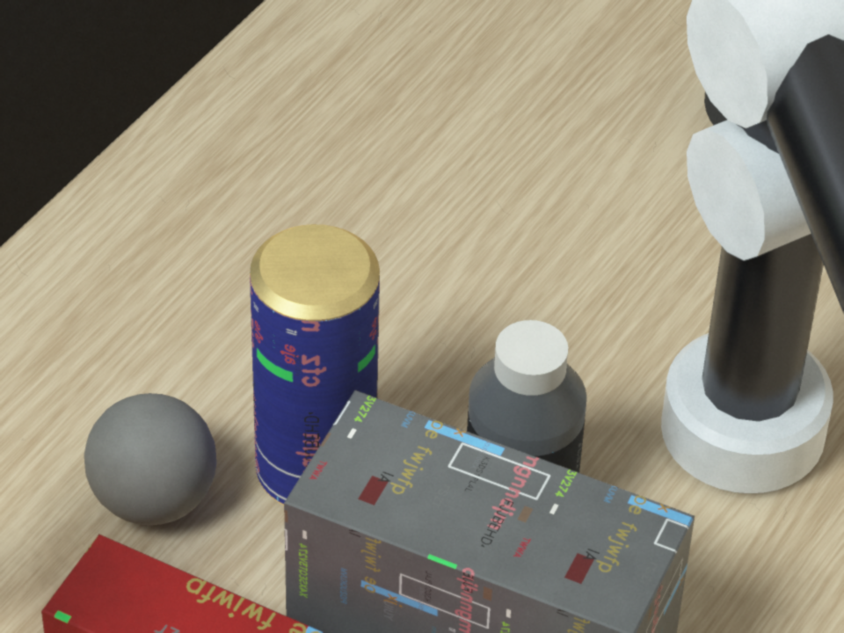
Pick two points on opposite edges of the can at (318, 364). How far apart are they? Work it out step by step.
Actual size ≈ 5.2 cm
Opposite edges: (252, 364), (377, 364)
Apparent size = 377 − 252 = 125 px
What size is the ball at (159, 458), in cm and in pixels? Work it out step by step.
Actual size ≈ 5.6 cm
Opposite edges: (84, 465), (216, 453)
Apparent size = √((216 − 84)² + (465 − 453)²) = 133 px
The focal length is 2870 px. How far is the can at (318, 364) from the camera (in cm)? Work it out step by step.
Distance = focal length × actual size ÷ apparent size = 2870 × 5.2 ÷ 125 = 119.4 cm
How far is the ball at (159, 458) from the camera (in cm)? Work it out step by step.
Distance = focal length × actual size ÷ apparent size = 2870 × 5.6 ÷ 133 = 120.8 cm
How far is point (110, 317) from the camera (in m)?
1.323
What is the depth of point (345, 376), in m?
1.183
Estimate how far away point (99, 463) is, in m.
1.211
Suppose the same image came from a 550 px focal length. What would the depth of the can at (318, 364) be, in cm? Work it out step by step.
Distance = focal length × actual size ÷ apparent size = 550 × 5.2 ÷ 125 = 22.9 cm
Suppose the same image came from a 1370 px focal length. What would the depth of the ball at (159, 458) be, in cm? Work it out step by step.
Distance = focal length × actual size ÷ apparent size = 1370 × 5.6 ÷ 133 = 57.7 cm
